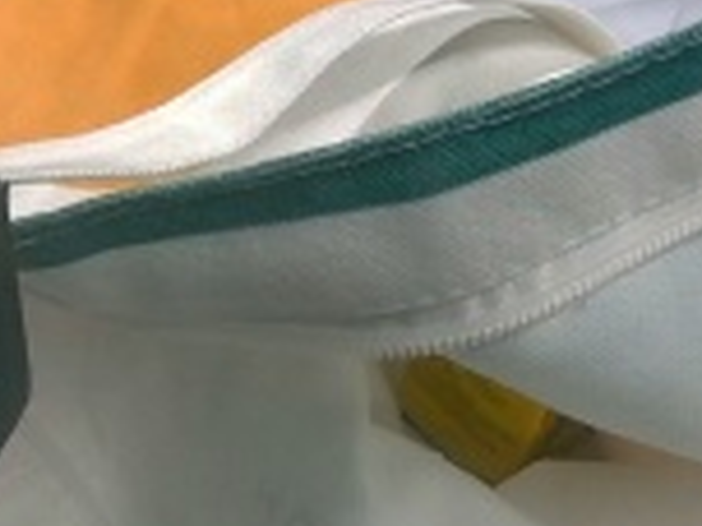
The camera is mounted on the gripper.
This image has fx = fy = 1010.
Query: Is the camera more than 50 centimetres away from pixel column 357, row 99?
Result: No
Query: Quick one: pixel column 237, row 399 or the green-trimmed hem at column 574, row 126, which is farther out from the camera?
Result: Pixel column 237, row 399
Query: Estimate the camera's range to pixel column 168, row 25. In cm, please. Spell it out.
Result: Twenty-seven centimetres
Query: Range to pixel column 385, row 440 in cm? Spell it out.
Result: Twenty-two centimetres
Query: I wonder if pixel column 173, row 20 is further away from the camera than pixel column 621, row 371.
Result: Yes
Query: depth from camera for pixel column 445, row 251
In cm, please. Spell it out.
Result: Fourteen centimetres
